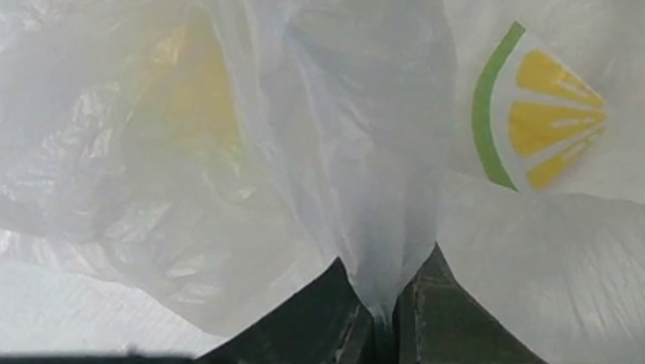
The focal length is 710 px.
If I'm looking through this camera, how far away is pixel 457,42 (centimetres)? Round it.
It's roughly 28 cm from the lens.
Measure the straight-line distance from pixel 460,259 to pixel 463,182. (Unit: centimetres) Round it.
Around 3 cm.
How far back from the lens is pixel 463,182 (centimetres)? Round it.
Its depth is about 28 cm.
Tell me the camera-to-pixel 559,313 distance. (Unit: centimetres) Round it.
Depth: 26 cm.
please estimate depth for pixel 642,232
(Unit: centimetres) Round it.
It's 27 cm away.
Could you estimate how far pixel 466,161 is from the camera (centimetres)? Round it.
The depth is 28 cm.
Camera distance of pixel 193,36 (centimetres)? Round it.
Approximately 28 cm.
